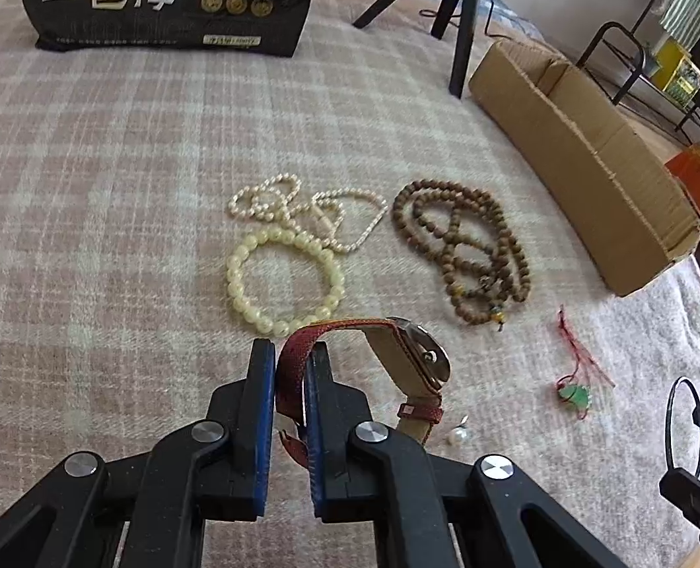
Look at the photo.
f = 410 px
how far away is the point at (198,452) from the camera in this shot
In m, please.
0.071 m

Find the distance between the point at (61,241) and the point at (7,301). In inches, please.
1.7 in

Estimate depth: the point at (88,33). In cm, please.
22.8 cm

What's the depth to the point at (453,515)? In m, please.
0.071 m

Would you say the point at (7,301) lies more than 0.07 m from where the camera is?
yes

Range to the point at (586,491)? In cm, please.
20.5 cm

